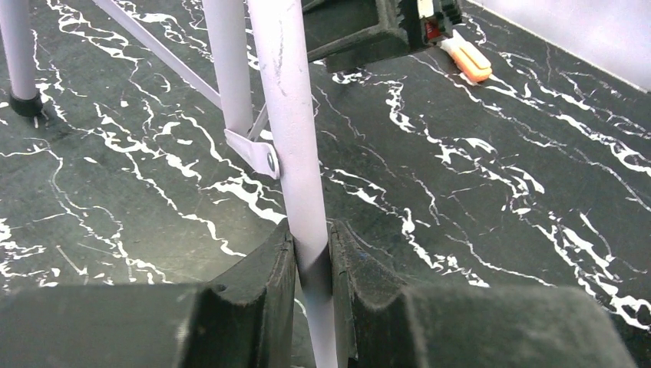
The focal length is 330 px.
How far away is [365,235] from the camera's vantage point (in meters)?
0.244

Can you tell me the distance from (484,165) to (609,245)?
0.371 ft

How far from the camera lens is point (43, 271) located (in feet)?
0.675

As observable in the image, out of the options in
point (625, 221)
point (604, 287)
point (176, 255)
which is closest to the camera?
point (176, 255)

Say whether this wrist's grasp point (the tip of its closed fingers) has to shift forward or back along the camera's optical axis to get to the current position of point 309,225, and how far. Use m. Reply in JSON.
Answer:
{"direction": "back", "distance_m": 0.036}

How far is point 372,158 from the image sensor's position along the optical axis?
11.06 inches

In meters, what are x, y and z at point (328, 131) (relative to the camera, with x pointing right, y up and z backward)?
(0.008, 0.049, -0.290)

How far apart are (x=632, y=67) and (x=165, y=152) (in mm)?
546

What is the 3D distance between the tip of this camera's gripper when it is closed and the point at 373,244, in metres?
0.103

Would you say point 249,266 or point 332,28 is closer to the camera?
point 249,266

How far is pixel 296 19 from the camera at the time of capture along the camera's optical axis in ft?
0.287

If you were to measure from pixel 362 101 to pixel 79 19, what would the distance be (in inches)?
11.56

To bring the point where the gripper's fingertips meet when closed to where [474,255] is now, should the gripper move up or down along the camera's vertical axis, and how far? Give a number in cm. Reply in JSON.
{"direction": "down", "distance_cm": 3.3}

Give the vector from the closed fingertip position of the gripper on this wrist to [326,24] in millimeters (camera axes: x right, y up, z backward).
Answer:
(6, 97, -11)

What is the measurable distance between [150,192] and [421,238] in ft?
0.667

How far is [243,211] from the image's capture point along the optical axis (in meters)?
0.242

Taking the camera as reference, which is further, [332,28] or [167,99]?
[167,99]

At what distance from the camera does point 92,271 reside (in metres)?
0.209

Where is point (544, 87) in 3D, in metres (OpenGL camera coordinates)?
(0.245, 0.108, -0.356)

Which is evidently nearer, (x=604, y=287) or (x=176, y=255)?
(x=176, y=255)

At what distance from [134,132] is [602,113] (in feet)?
1.494

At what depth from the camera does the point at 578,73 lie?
375 mm

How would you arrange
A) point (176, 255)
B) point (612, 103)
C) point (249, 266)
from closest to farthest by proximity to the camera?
point (249, 266), point (176, 255), point (612, 103)

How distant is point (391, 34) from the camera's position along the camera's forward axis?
14.5cm

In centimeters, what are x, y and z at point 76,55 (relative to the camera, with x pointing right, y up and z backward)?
(-22.4, 12.1, -30.2)

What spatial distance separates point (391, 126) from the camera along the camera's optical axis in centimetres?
30.1

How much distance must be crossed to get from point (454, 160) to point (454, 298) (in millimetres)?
280
